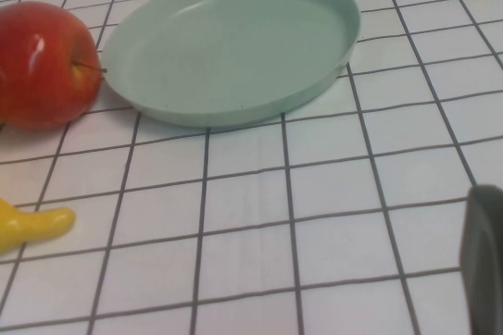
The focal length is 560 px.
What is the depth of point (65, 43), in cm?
36.0
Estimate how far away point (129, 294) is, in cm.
28.4
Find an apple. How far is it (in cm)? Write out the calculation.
Location: (50, 66)
Opposite edges: (50, 5), (50, 128)
Size in the image = 128 - 5 = 123 px
Real size: about 8.0 cm
Distance = focal length * real size / size in the image = 560 * 8.0 / 123 = 36.4 cm
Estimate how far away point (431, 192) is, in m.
0.308
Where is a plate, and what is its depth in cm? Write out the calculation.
Location: (229, 50)
Opposite edges: (106, 75), (359, 24)
Size in the image = sqrt((359 - 106)^2 + (75 - 24)^2) = 258 px
Real size: about 18.5 cm
Distance = focal length * real size / size in the image = 560 * 18.5 / 258 = 40.2 cm
